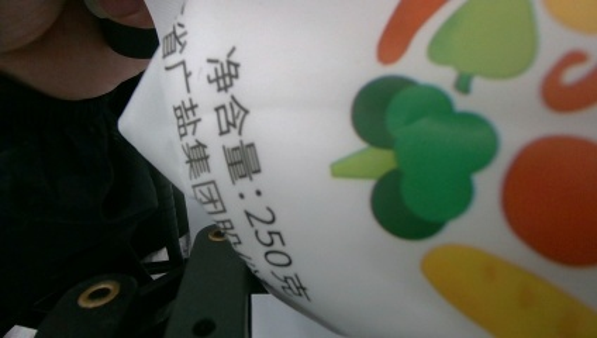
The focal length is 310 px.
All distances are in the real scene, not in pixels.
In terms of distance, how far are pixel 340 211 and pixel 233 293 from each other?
0.035 meters

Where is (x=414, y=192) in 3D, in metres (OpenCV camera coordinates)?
(0.019, 0.004, 0.049)

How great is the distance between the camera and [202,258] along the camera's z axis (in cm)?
8.1

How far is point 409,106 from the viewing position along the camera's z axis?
0.152ft

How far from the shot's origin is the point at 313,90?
0.173 ft

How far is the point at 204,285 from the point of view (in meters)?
0.073

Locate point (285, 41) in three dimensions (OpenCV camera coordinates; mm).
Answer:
(-2, -23, 54)

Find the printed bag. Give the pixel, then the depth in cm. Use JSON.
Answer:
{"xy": [366, 141], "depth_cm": 5.0}

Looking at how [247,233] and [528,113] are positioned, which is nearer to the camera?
[528,113]

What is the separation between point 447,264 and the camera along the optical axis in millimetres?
49

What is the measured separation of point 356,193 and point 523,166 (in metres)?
0.024

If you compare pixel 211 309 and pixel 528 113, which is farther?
pixel 211 309

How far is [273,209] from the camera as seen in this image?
0.062 m

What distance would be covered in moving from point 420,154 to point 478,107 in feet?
0.033

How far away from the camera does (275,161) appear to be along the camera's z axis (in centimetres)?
5.8

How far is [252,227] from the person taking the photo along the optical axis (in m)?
0.068

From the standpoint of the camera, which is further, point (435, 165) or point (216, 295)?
point (216, 295)
